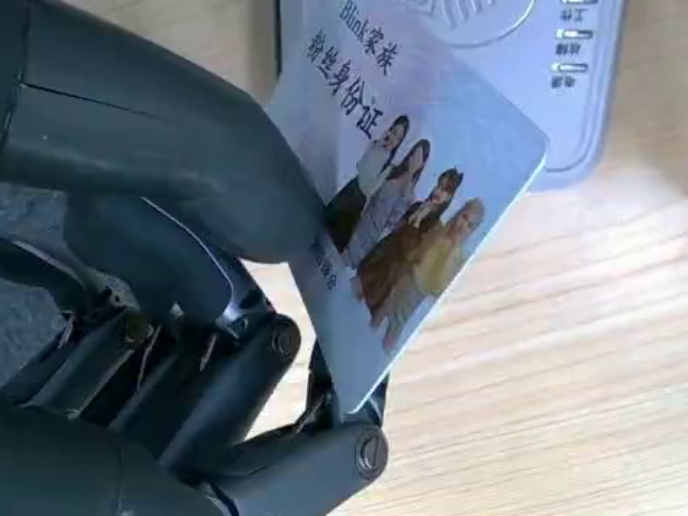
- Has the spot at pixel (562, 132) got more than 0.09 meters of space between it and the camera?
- yep
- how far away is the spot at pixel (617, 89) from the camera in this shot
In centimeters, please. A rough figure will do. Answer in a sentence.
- The depth of the spot at pixel (617, 89) is 21 centimeters.
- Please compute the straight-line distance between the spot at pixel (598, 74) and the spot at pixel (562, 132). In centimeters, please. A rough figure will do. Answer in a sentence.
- The straight-line distance between the spot at pixel (598, 74) and the spot at pixel (562, 132) is 2 centimeters.
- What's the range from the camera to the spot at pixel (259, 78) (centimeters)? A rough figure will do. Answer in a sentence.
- From the lens, the spot at pixel (259, 78) is about 22 centimeters away.
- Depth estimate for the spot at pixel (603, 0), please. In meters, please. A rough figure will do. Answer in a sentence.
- Measured from the camera, the spot at pixel (603, 0) is 0.20 meters away.
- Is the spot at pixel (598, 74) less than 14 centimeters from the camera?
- nope
